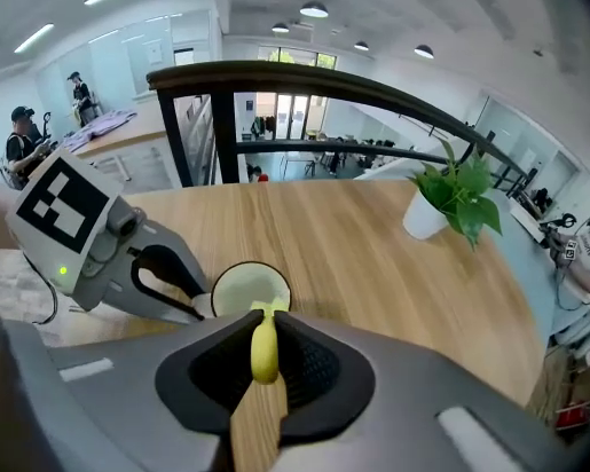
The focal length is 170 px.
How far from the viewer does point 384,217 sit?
0.419m

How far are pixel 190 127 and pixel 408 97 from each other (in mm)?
816

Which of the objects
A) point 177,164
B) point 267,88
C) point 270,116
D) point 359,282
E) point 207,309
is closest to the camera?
point 207,309

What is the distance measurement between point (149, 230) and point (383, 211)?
48.0cm

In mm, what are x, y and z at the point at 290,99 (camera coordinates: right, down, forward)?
(-14, -4436, 4714)

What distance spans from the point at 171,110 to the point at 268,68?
277 millimetres

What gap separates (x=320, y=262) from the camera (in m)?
0.310

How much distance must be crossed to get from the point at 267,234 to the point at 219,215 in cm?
11.0

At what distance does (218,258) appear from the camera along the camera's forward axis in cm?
27.9

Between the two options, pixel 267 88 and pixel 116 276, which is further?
pixel 267 88

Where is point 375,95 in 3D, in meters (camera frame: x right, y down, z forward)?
(0.265, -0.425, 0.430)

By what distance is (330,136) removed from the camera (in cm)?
630.5

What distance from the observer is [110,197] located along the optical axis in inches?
3.55

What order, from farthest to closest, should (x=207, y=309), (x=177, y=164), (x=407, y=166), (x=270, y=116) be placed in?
(x=270, y=116)
(x=407, y=166)
(x=177, y=164)
(x=207, y=309)

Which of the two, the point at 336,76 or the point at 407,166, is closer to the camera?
the point at 336,76

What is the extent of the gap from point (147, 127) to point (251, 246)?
865 mm

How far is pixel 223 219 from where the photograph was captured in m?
0.331

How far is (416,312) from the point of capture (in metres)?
0.281

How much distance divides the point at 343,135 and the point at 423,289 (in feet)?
24.819

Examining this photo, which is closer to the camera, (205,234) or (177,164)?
(205,234)

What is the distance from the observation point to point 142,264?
15.7 cm

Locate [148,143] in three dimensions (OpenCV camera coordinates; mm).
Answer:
(-643, -411, 544)

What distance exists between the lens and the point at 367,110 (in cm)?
598.2
